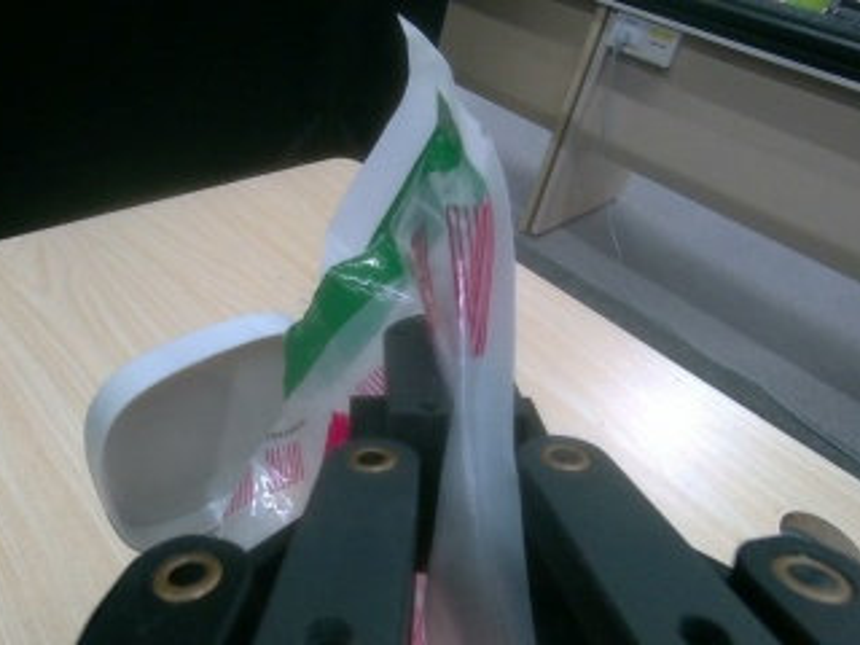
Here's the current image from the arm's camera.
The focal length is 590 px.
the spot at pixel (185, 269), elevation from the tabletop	0.0 centimeters
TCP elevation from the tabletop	21.3 centimeters
